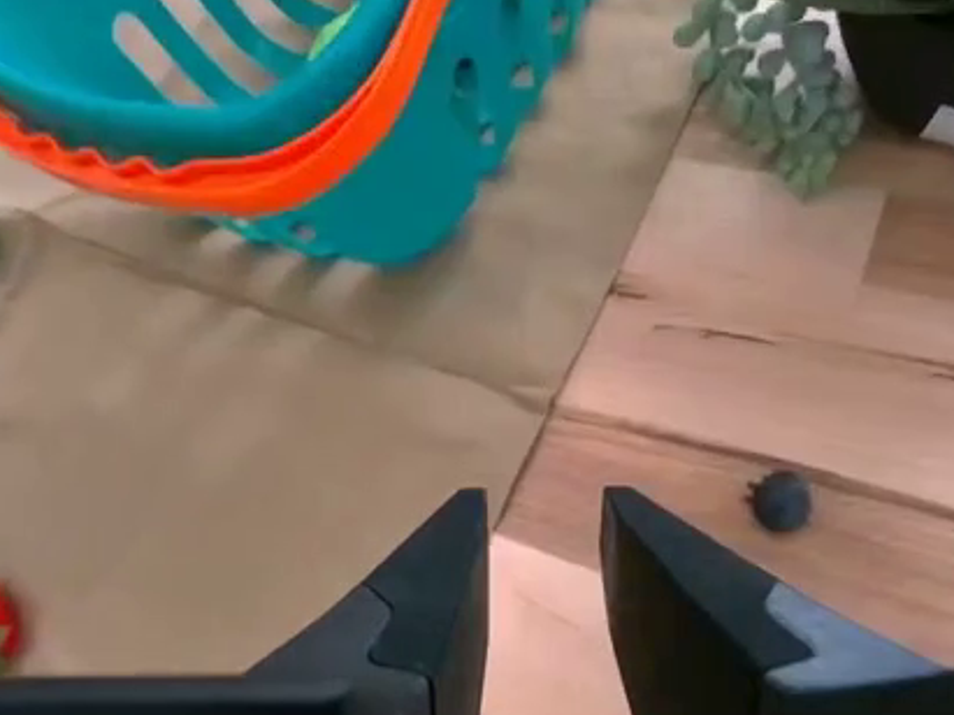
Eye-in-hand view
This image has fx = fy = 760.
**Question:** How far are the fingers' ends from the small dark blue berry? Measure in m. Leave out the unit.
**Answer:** 0.098

